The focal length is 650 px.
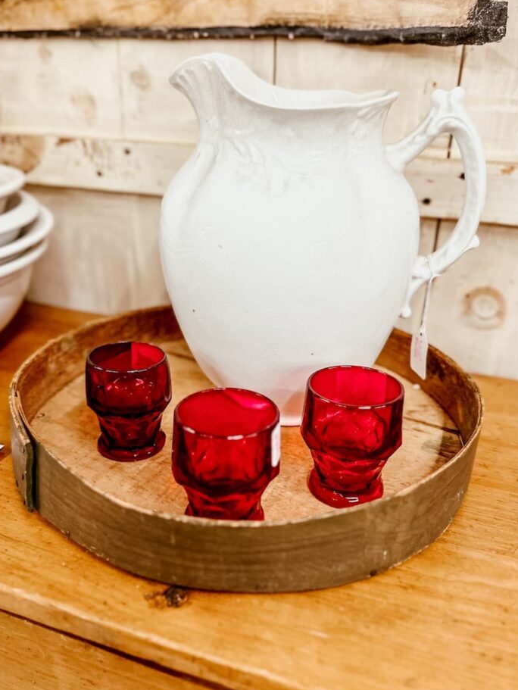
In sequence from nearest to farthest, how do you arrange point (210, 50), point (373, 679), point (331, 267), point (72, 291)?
1. point (373, 679)
2. point (331, 267)
3. point (210, 50)
4. point (72, 291)

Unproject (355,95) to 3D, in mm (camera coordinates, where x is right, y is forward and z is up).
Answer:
(94, 636, 243)

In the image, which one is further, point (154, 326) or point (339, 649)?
point (154, 326)

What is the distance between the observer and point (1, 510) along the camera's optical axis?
0.54 m

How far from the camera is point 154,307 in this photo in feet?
2.71

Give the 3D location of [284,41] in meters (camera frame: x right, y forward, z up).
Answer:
(0.03, 0.76, 0.35)

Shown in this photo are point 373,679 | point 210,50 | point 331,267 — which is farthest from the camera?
point 210,50

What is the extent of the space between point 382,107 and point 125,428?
354mm

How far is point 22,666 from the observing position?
1.60 ft

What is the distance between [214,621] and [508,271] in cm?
55

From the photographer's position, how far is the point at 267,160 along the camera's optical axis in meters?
0.54

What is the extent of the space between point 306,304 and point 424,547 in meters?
0.22

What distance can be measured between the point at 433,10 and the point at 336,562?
57 centimetres

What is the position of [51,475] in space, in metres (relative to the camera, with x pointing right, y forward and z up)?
(-0.16, 0.49, -0.10)

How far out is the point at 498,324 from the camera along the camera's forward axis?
2.62 ft

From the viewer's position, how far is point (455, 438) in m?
0.64

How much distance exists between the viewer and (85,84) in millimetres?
861

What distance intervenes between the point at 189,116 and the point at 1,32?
29 centimetres

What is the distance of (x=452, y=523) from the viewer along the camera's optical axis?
53cm

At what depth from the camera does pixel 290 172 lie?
536 millimetres

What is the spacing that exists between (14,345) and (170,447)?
0.37 m

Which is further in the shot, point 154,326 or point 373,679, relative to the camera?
point 154,326

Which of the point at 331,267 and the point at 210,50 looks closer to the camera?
the point at 331,267
